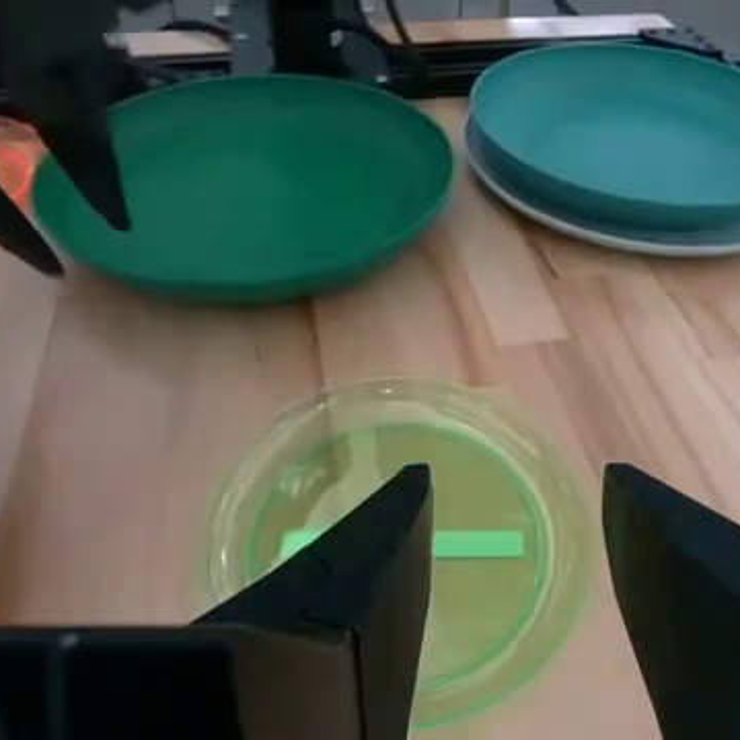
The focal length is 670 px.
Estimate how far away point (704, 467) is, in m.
0.30
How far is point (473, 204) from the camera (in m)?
0.45
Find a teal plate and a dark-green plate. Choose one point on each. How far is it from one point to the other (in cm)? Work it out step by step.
Teal plate: at (658, 140), depth ≈ 50.5 cm
Dark-green plate: at (288, 167), depth ≈ 45.8 cm
Difference in the image plane ≈ 27.0 cm
Depth difference = 50.5 − 45.8 = 4.7 cm
Distance = √(difference in the image plane² + depth difference²) = √(27.0² + 4.7²) = 27.4 cm
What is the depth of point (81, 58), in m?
0.27
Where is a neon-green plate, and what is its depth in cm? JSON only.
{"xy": [512, 543], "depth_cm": 27.3}
